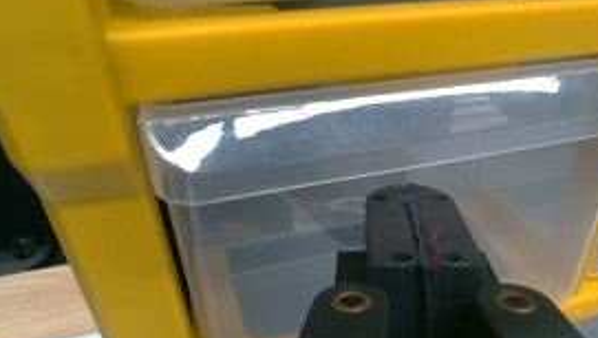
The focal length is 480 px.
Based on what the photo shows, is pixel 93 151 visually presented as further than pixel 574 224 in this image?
No

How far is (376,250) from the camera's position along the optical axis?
3.40 inches

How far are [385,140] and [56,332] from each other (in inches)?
11.71

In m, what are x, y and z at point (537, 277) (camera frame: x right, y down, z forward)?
(0.077, 0.035, 0.145)

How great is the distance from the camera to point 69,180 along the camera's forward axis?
3.20 inches

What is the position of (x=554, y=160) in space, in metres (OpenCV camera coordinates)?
(0.071, -0.003, 0.126)

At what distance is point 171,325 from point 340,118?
58 millimetres

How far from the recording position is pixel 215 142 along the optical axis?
85mm

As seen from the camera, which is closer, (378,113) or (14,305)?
(378,113)

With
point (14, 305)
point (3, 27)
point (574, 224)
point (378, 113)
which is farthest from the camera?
point (14, 305)

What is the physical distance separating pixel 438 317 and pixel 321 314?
2.3cm

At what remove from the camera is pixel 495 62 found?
0.094 meters

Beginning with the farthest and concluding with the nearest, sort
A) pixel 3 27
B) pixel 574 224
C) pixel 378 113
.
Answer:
pixel 574 224 > pixel 378 113 > pixel 3 27

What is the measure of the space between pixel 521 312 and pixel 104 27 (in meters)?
0.075

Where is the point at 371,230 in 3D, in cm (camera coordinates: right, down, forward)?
(1.4, 1.2, 9.3)

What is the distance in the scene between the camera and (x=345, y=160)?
0.304 ft

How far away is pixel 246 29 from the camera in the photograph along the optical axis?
0.081 metres

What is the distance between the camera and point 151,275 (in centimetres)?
9.7

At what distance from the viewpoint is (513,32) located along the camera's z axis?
0.302 feet

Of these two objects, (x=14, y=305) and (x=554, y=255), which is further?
(x=14, y=305)

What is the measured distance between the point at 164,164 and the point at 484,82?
0.062 meters

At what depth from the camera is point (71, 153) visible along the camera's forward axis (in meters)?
0.079

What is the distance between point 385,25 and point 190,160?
41mm
